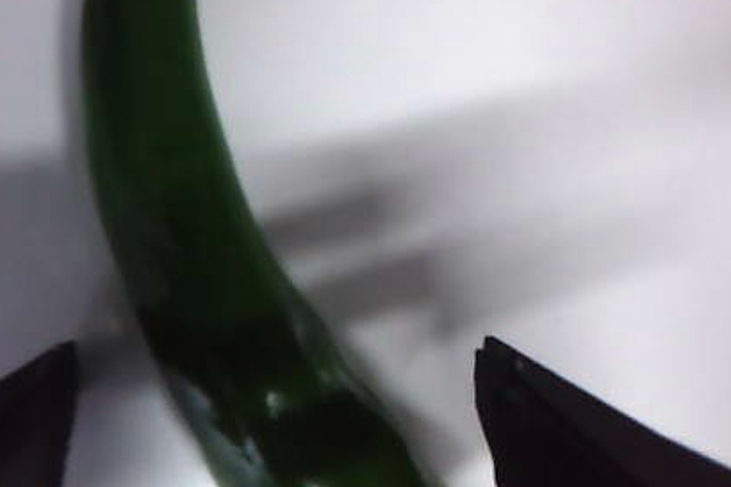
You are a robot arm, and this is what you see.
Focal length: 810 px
Q1. To aim the TCP right at the cucumber at 227,311, is that up or down in the image?
[a] down
[b] up
A1. b

Q2. My fingers vs the cucumber at 227,311: how far apart, left to right in cm?
A2. Left: 0.7 centimetres.

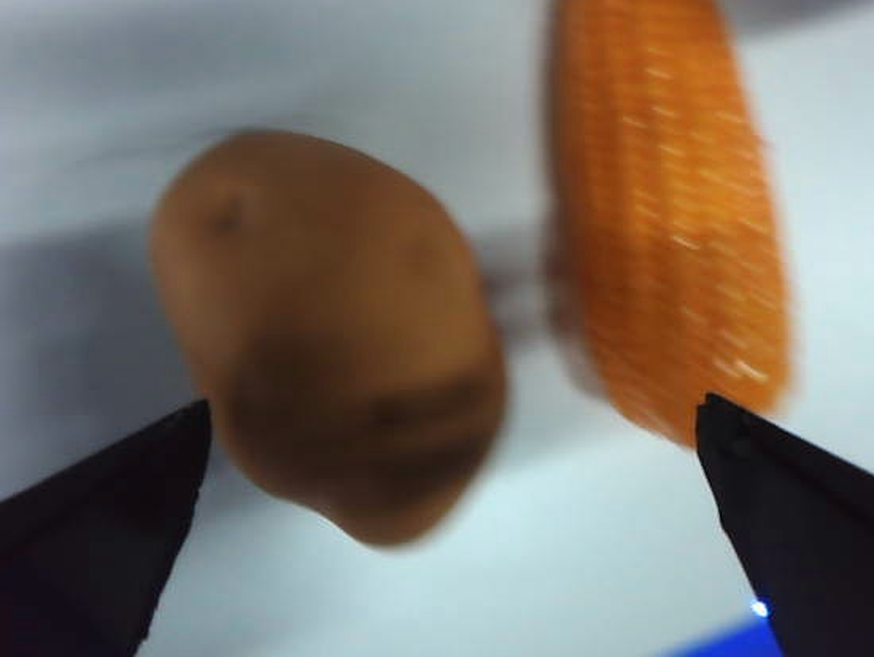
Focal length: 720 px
Q3. To aim the TCP right at the corn at 669,212, is that up or down in the image?
[a] down
[b] up
A3. b

Q4. My fingers vs the corn at 669,212: how far apart, left to right?
[a] right: 5.3 centimetres
[b] left: 5.3 centimetres
A4. a

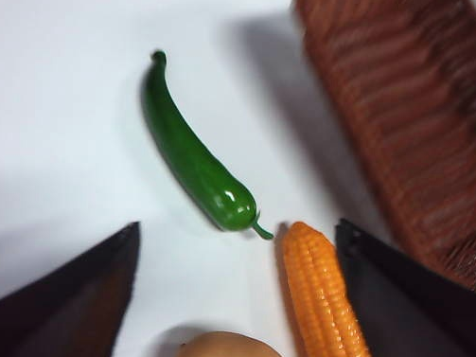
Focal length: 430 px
Q5. To aim the TCP right at the corn at 326,309, is that up or down in the image?
[a] down
[b] up
A5. a

Q6. My fingers vs the cucumber at 195,158: how far apart, left to right?
[a] left: 3.1 centimetres
[b] right: 3.1 centimetres
A6. a

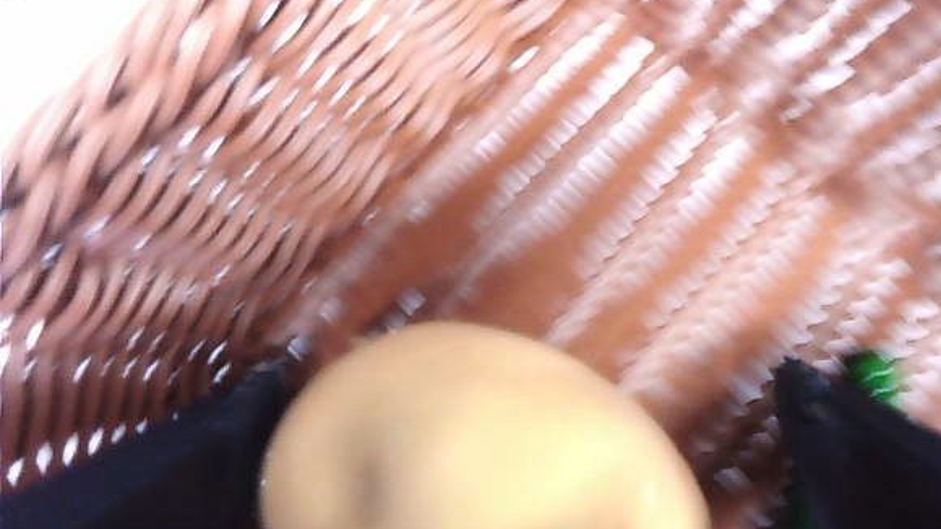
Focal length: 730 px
Q7. My fingers vs the potato at 489,487: how far apart, left to right in cm?
A7. Left: 0.6 centimetres.

